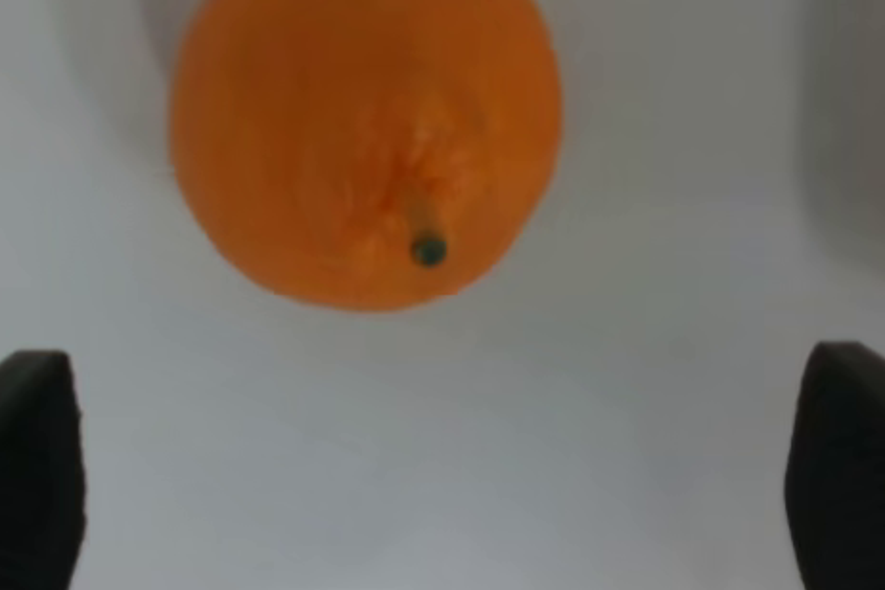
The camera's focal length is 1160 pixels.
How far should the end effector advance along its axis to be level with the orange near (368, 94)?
About 3.4in
